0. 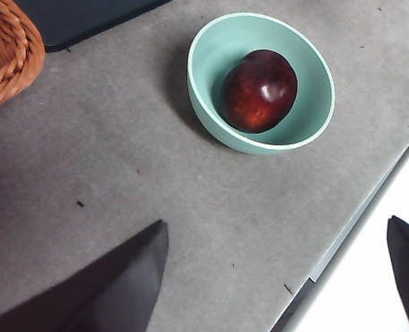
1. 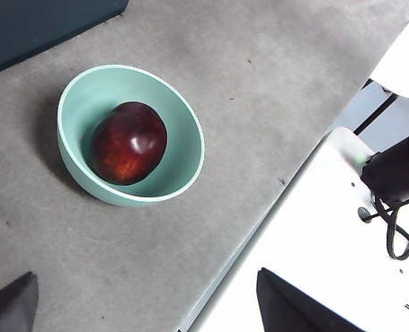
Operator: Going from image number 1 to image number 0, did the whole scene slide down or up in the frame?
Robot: Up
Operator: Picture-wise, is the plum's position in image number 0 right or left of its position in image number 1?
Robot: Right
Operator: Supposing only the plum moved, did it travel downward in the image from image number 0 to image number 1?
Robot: Yes
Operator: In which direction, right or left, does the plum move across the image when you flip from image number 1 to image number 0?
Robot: Right
